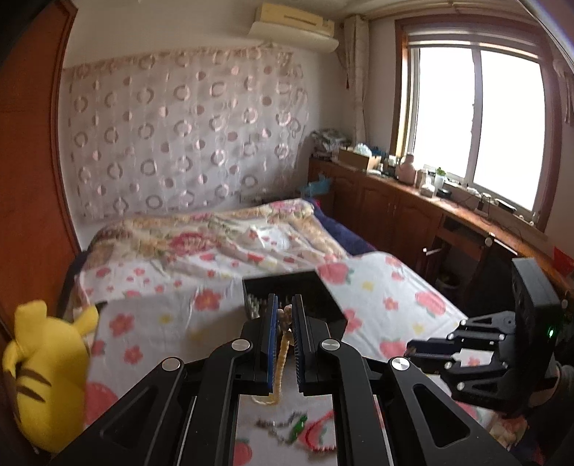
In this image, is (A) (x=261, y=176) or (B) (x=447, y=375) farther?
(A) (x=261, y=176)

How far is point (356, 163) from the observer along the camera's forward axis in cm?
180.1

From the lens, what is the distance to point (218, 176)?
6.492 ft

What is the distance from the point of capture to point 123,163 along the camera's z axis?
1.492m

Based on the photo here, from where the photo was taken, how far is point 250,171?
2.091m

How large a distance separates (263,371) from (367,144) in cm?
236.1

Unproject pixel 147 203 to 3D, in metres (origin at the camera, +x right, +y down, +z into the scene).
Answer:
(-1.259, -0.280, 1.742)

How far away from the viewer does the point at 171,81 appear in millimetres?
1386

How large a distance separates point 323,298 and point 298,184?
2.102 meters

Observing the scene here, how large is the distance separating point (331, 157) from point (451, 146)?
1.154m

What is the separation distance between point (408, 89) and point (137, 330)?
2.392 metres

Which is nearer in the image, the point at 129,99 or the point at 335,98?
the point at 129,99

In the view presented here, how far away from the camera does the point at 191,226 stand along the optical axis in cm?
121.8

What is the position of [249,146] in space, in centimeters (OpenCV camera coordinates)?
(-34.5, -80.9, 197.8)

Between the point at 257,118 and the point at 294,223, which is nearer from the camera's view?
the point at 294,223

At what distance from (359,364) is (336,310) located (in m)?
0.260

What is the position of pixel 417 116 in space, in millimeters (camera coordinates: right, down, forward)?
(1190, -1088, 1611)

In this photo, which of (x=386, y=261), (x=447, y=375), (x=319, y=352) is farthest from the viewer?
(x=386, y=261)

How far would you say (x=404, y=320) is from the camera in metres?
0.352

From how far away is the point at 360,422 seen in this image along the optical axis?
0.040 meters

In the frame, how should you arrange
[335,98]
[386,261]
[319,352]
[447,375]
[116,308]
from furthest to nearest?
[335,98], [386,261], [116,308], [447,375], [319,352]

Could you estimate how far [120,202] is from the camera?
63.17 inches

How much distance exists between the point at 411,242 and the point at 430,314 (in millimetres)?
1190
